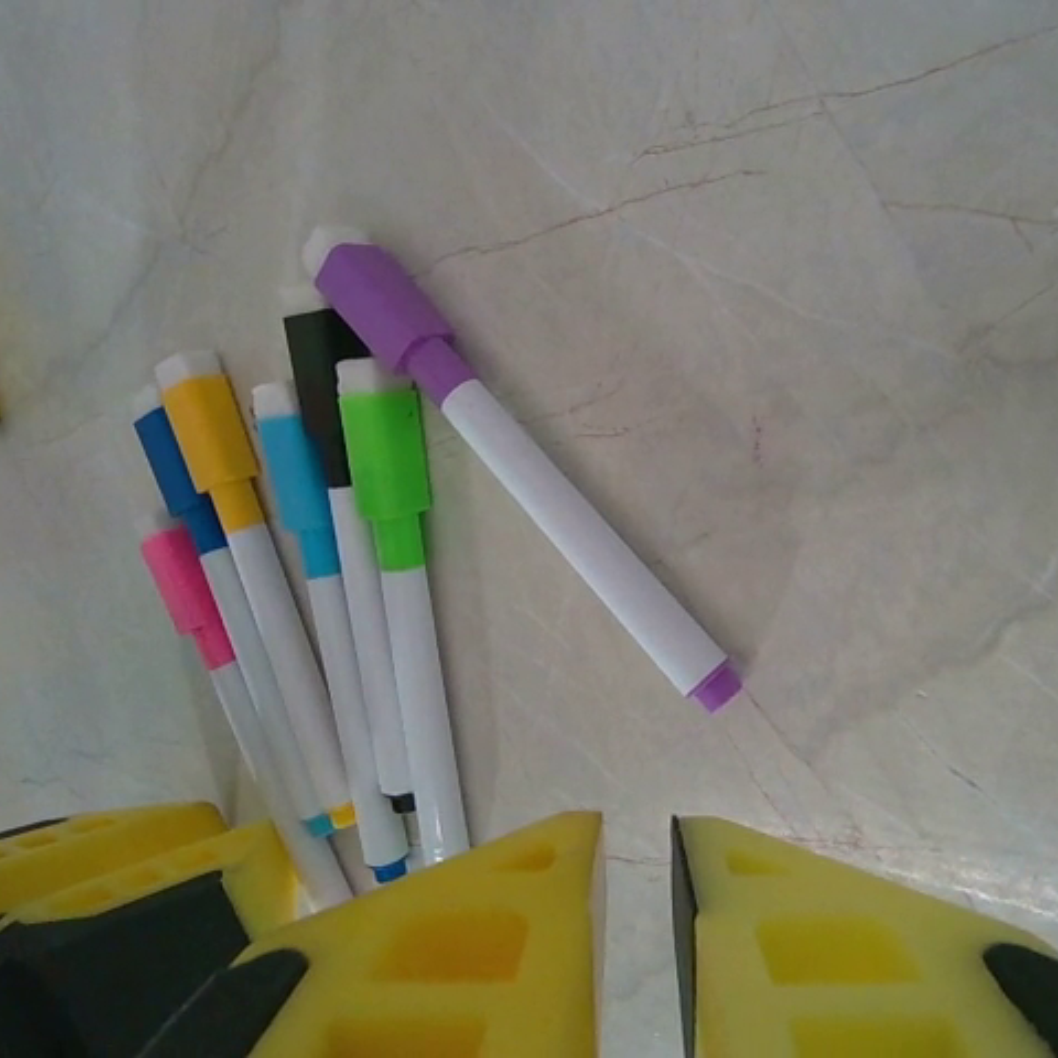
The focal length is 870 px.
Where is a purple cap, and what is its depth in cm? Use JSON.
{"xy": [360, 276], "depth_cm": 15.6}
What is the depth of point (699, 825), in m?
0.084
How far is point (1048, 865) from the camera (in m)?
0.130
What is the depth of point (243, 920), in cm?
18.3
